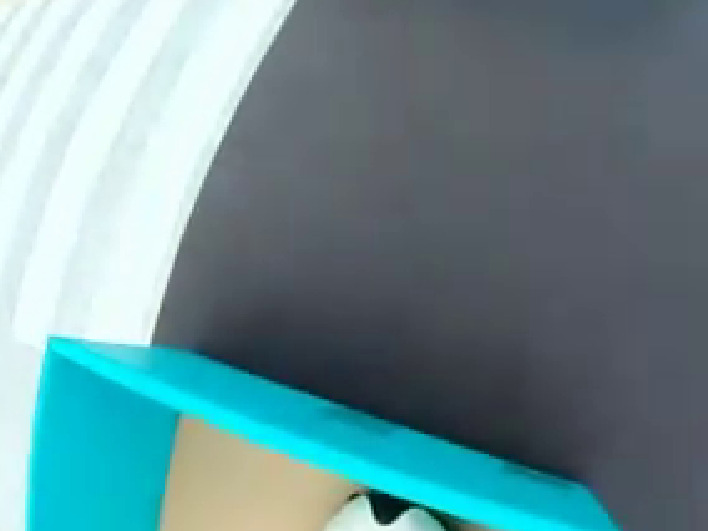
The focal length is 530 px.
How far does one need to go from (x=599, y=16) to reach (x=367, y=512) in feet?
1.255

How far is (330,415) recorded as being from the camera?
27.9 centimetres

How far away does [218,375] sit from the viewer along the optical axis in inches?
11.93

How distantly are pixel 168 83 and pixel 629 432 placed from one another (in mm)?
482

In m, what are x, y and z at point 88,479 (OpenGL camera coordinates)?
(-0.176, -0.116, -0.284)

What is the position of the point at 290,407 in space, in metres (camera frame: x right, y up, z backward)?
(-0.034, -0.070, -0.265)

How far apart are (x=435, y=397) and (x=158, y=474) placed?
0.213 m

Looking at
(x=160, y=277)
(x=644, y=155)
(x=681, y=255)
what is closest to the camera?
(x=681, y=255)

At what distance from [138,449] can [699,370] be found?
0.374 metres

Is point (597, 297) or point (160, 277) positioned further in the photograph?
point (160, 277)

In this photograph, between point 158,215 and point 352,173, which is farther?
point 158,215

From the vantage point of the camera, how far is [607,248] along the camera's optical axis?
12.01 inches

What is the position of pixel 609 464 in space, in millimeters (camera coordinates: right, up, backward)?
(151, -119, -273)

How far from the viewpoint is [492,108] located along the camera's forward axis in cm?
35.3

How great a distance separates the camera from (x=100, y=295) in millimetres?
427

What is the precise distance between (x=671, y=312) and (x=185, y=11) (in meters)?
0.525

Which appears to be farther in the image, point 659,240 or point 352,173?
point 352,173

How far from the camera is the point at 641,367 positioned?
0.920 feet

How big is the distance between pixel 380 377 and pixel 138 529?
216mm

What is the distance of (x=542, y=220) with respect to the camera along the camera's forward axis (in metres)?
0.322

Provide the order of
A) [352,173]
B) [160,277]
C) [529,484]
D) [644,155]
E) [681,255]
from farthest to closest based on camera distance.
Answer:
1. [160,277]
2. [352,173]
3. [644,155]
4. [681,255]
5. [529,484]

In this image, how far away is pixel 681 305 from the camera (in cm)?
28.2

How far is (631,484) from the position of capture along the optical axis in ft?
0.870
